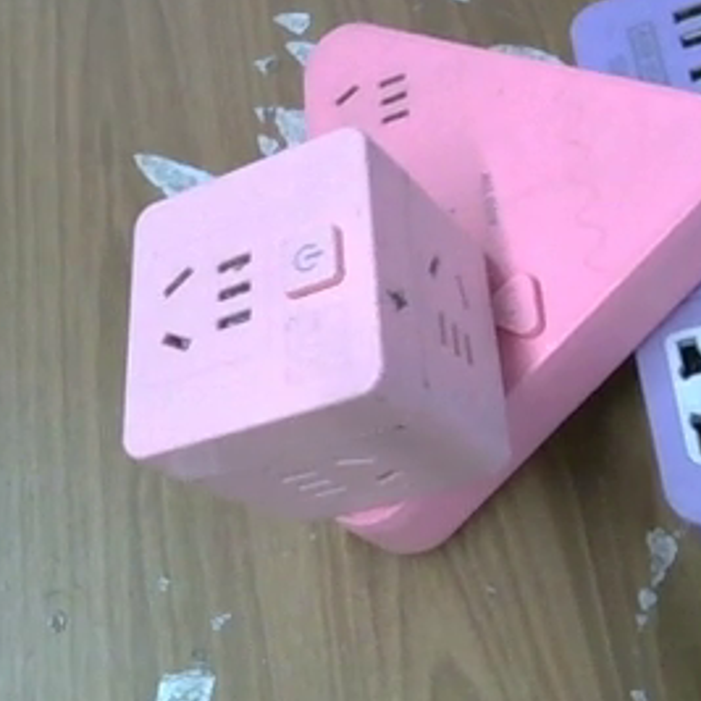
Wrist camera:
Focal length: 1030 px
- If the photo were rotated 180 degrees, would the pink power block at pixel column 311, row 324 be to the left or right of the socket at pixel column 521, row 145?
1: left
2: right
- 2
- The socket would fall on which page of a book spread, left or right, if the image is printed as-is?
1: left
2: right
- 2
- Sorting the pink power block at pixel column 311, row 324 and the socket by pixel row counted from the top, smallest first, which ends up first in the list: the socket or the pink power block at pixel column 311, row 324?
1: the pink power block
2: the socket
- 2
